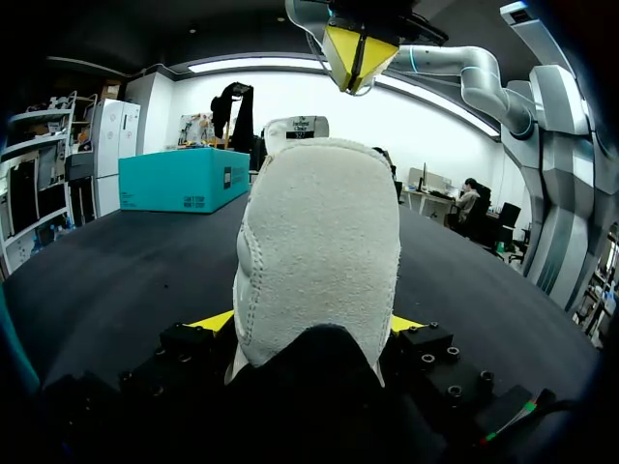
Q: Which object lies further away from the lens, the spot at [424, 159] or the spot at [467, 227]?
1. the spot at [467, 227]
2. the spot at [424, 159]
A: 2.
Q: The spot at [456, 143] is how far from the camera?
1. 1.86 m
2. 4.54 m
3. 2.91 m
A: 3.
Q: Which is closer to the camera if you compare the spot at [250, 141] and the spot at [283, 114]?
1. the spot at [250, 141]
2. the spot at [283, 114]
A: 1.
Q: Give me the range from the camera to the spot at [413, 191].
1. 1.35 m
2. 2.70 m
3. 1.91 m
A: 2.
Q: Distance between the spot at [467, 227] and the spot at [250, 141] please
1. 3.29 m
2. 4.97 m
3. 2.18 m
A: 1.
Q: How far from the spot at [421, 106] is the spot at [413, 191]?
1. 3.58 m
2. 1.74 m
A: 2.
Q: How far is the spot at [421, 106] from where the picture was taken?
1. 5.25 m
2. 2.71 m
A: 2.
